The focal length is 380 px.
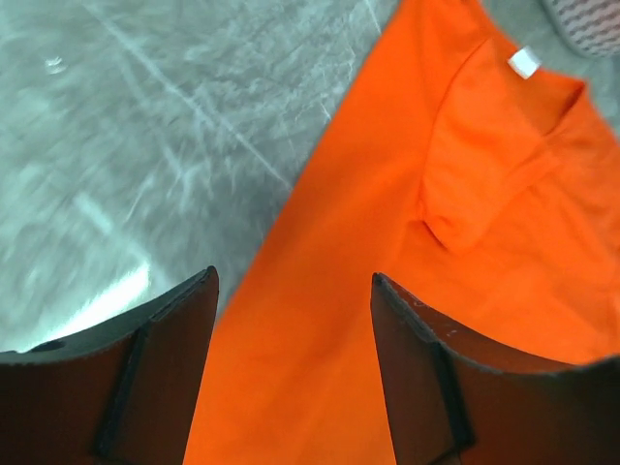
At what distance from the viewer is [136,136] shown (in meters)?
0.255

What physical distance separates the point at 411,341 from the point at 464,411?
31 millimetres

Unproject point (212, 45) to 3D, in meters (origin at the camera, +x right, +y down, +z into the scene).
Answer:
(-0.069, -0.137, 0.272)

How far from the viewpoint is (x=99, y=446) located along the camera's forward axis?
0.071m

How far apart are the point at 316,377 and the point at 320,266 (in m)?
0.082

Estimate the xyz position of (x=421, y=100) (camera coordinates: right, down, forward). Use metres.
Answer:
(0.094, -0.112, 0.314)

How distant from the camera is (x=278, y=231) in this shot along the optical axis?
0.278m

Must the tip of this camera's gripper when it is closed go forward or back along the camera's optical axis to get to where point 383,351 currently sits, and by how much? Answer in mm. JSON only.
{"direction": "back", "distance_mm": 23}

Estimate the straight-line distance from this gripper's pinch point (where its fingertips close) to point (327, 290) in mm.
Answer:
139

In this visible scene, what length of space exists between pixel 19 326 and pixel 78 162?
0.108 meters

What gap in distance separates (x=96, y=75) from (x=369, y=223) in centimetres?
21.7

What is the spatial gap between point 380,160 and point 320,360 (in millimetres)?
161

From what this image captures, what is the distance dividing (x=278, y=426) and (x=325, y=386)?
0.143 ft

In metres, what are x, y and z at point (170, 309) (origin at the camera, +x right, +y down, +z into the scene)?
(-0.037, 0.020, 0.102)

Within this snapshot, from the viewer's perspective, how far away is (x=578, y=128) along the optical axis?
1.229ft

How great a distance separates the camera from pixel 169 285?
0.257 metres

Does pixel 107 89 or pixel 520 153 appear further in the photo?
pixel 520 153

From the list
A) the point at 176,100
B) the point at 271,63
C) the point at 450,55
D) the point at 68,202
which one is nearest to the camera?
the point at 68,202

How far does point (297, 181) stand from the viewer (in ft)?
0.936

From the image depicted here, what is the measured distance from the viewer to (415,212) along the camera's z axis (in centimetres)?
30.7

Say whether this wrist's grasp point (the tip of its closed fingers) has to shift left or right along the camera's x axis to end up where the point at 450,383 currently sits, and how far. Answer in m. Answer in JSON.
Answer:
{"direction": "right", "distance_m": 0.031}

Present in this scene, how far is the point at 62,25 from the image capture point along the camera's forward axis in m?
0.244

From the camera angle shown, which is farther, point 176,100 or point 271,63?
point 271,63

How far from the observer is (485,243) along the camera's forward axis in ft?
1.078

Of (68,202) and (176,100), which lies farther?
(176,100)

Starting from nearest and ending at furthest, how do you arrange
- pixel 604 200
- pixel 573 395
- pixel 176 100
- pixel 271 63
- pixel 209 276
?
1. pixel 573 395
2. pixel 209 276
3. pixel 176 100
4. pixel 271 63
5. pixel 604 200

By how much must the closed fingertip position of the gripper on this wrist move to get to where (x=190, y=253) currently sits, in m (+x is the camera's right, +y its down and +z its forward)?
(-0.076, -0.005, 0.112)
